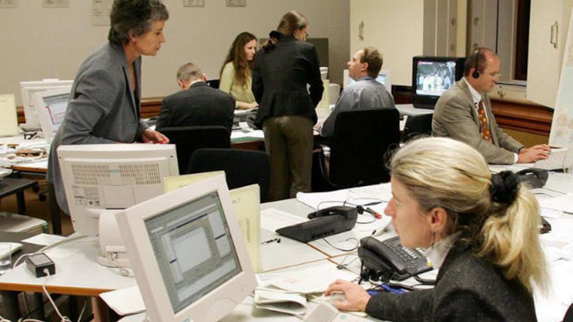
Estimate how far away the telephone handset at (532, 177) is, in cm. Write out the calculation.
Endpoints: (516, 173), (548, 173)
Physical span ≈ 15.5 cm
Span in the image = 548 − 516 = 32 px
Focal length ≈ 600 px
Distance = focal length × physical span ÷ span in the image = 600 × 15.5 ÷ 32 = 290.6 cm
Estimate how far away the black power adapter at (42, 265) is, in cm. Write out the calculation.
Endpoints: (26, 265), (55, 265)
Physical span ≈ 10.3 cm
Span in the image = 55 − 26 = 29 px
Distance = focal length × physical span ÷ span in the image = 600 × 10.3 ÷ 29 = 213.1 cm
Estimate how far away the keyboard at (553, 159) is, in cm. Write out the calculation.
Endpoints: (535, 162), (572, 160)
Physical span ≈ 20.9 cm
Span in the image = √((572 − 535)² + (162 − 160)²) = 37 px
Distance = focal length × physical span ÷ span in the image = 600 × 20.9 ÷ 37 = 338.9 cm
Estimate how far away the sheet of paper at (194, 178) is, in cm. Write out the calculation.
Endpoints: (163, 188), (224, 171)
Physical span ≈ 20.5 cm
Span in the image = √((224 − 163)² + (188 − 171)²) = 63 px
Distance = focal length × physical span ÷ span in the image = 600 × 20.5 ÷ 63 = 195.2 cm
